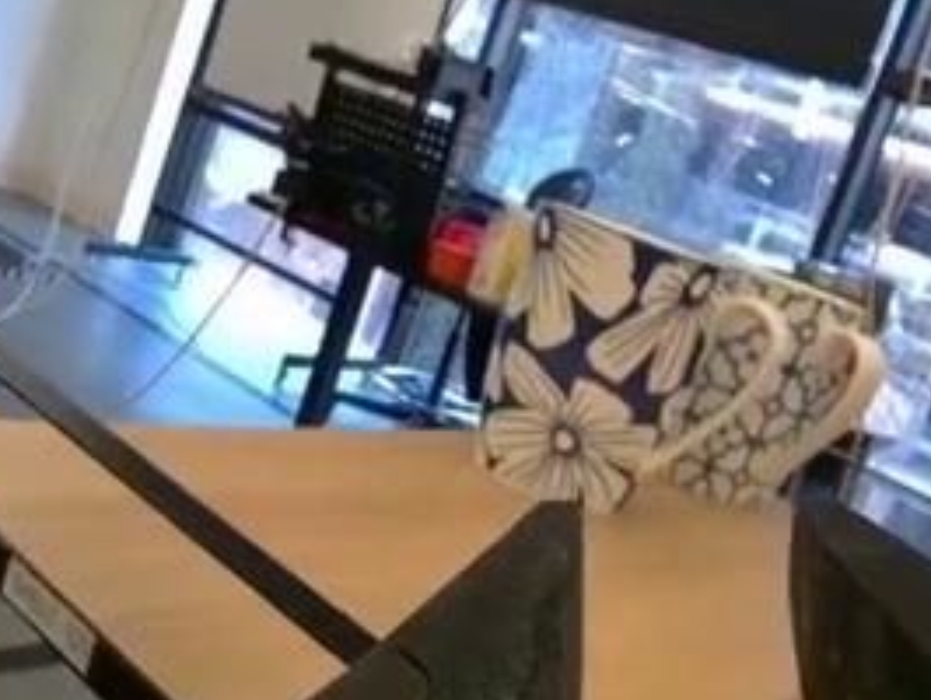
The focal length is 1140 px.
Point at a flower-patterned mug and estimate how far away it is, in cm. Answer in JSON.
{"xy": [617, 309], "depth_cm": 41.2}
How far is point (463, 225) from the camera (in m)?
2.681
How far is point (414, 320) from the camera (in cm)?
362.1
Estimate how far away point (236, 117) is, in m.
4.754
